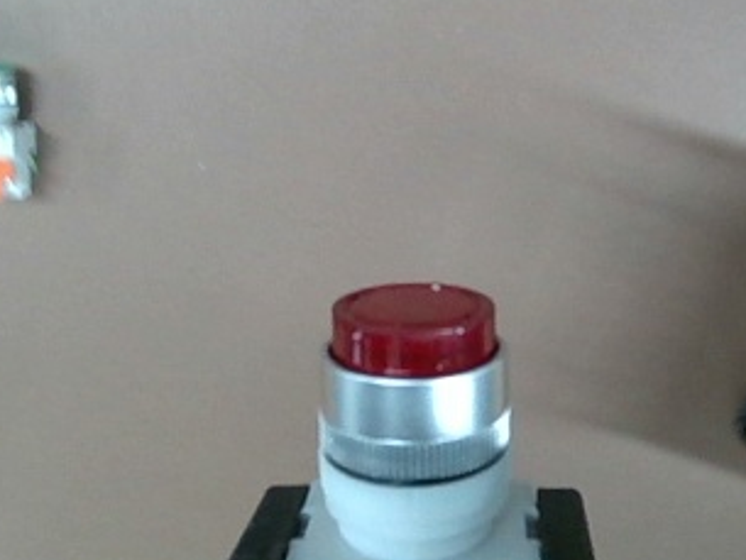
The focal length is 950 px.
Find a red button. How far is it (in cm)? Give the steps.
Position in the image: (399, 328)
Endpoints: (333, 331), (495, 331)
Span in the image = 495 − 333 = 162 px
Real span ≈ 2.3 cm
Depth = focal length × real span / span in the image = 950 × 2.3 / 162 = 13.5 cm
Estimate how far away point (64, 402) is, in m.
0.51
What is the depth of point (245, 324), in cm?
50.4
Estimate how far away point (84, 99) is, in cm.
47.4
